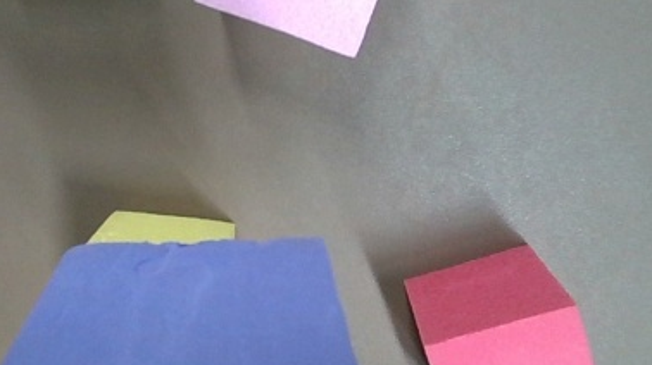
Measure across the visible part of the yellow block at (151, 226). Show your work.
Physical size ≈ 6.0 cm
Opposite edges: (101, 226), (233, 228)
Apparent size = sqrt((233 - 101)^2 + (228 - 226)^2) = 132 px
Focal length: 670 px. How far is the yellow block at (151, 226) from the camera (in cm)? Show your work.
Distance from the camera = focal length * physical size / apparent size = 670 * 6.0 / 132 = 30.5 cm
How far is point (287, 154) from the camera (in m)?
0.30
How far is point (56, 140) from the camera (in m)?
0.31
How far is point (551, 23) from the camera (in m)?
0.28
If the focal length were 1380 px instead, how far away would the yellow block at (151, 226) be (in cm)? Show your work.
Distance from the camera = focal length * physical size / apparent size = 1380 * 6.0 / 132 = 62.7 cm
